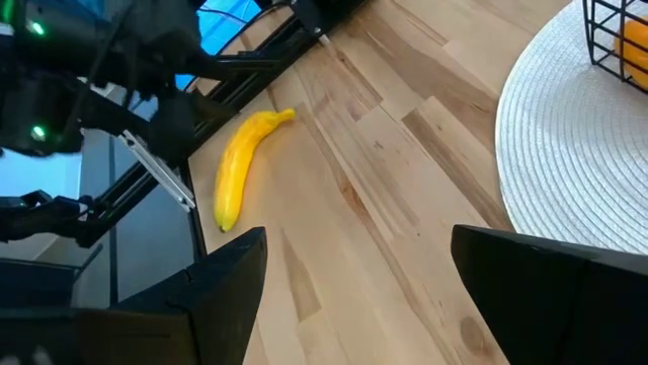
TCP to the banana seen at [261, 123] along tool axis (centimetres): 37
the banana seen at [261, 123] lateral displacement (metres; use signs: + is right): -0.11
